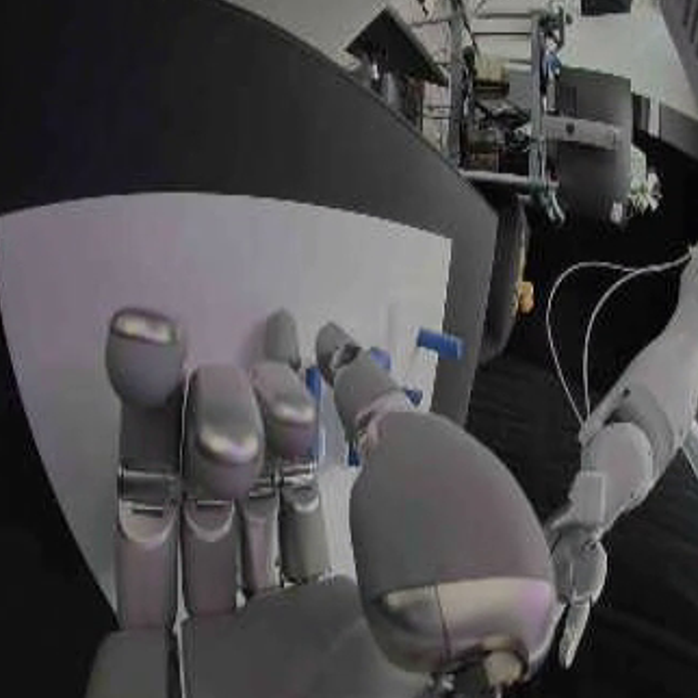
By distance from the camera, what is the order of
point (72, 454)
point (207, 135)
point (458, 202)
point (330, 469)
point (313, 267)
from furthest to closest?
point (458, 202), point (330, 469), point (313, 267), point (207, 135), point (72, 454)

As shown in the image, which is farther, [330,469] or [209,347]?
[330,469]

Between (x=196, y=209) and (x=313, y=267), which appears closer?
(x=196, y=209)

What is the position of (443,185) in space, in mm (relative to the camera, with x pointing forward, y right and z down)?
(298, 103, -145)

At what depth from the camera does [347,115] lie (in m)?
0.157

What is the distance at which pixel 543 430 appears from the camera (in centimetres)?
186.6

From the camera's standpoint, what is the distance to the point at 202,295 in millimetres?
106

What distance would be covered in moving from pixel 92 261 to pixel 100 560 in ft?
0.308

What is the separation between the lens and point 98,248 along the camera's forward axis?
7.1 centimetres

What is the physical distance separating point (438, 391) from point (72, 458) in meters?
0.434

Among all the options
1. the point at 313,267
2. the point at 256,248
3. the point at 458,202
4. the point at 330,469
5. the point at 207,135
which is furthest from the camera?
the point at 458,202

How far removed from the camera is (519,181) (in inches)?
39.88

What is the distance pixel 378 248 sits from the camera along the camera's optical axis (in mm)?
206

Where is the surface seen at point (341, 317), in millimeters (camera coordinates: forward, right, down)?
(183, -5, -16)

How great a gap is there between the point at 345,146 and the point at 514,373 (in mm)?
3145

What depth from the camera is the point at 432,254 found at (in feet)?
0.976

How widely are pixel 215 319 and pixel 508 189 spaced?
4.780 ft

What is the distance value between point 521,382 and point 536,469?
49.96 inches

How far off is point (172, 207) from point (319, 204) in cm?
8.1

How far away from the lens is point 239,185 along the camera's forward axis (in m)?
0.111

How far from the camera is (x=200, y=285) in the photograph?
10.5cm

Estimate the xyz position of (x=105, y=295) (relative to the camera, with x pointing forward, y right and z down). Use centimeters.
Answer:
(7.5, -7.9, -1.8)
